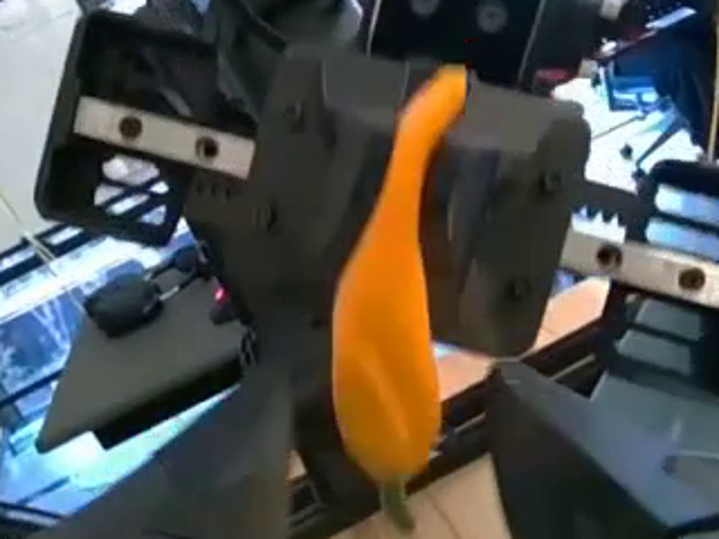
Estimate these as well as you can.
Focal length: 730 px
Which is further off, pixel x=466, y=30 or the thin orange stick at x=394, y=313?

Pixel x=466, y=30

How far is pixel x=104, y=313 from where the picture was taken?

Roughly 110.6 cm

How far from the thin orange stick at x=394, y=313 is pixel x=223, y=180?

Roughly 9.3 cm

